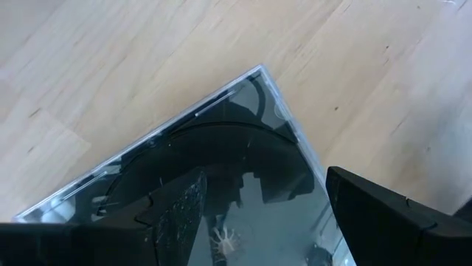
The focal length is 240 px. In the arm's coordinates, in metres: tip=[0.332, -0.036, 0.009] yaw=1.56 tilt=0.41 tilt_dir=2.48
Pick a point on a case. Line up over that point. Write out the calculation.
Case: at (222, 156)
Going straight down, the gripper lands at: (251, 172)
Offset right in the picture ≈ -0.015 m
Offset up in the picture ≈ 0.009 m
Picture right, in the arm's axes = (cos(yaw), sin(yaw)) = (cos(1.56), sin(1.56)) = (0.011, 1.000)
Picture up, in the arm's axes = (-sin(yaw), cos(yaw)) = (-1.000, 0.011)
Move = offset right × picture right + offset up × picture up = -0.015 × (0.011, 1.000) + 0.009 × (-1.000, 0.011) = (-0.009, -0.015) m
New position = tip + move = (0.332, -0.036) + (-0.009, -0.015) = (0.323, -0.051) m
Length of the move = √((-0.009)² + (-0.015)²) = 0.017 m
Lined up to begin with (within 0.02 m)? 0.017 < 0.02, so yes
